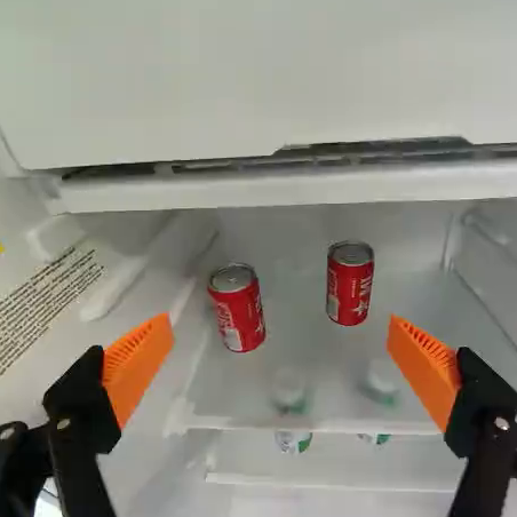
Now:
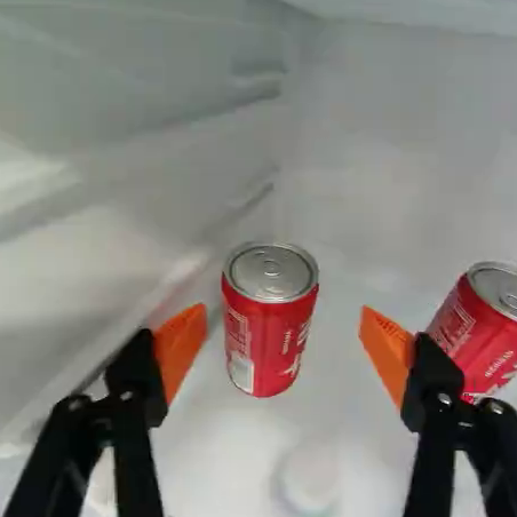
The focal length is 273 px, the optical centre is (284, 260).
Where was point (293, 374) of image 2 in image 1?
[262, 331]
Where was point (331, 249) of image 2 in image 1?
[270, 260]
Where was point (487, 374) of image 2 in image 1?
[352, 296]
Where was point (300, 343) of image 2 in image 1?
[258, 310]
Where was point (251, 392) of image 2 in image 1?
[241, 350]
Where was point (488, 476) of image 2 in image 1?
on the gripper
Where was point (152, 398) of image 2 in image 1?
on the gripper
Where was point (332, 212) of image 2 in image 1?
[262, 235]
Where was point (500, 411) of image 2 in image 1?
on the gripper
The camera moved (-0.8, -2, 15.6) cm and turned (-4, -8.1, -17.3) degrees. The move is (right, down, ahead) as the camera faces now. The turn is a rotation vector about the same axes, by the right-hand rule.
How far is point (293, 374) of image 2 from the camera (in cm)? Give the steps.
In image 1: (262, 331)
Lens distortion: small
Corrected for the turn = (262, 331) rotated by (4, 8.1, 17.3) degrees = (283, 307)
Disparity in y = 307 - 374 = -67 px
Pixels from centre = 307 - 260 = 47 px
Depth = (focal length * move down - pixels from centre * move ahead) / disparity = (273 * (-2) - 47 * 15.6) / (-67) = (-546 - 733.2) / (-67) = -1279.2 / (-67) = 19.1 cm
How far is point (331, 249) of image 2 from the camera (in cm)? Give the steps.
In image 1: (270, 260)
Lens distortion: small
Corrected for the turn = (270, 260) rotated by (4, 8.1, 17.3) degrees = (312, 243)
Disparity in x = 312 - 331 = -19 px
Pixels from centre = 312 - 284 = 28 px
Depth = (focal length * move right - pixels from centre * move ahead) / disparity = (273 * (-0.8) - 28 * 15.6) / (-19) = (-218.4 - 436.8) / (-19) = -655.2 / (-19) = 34.5 cm
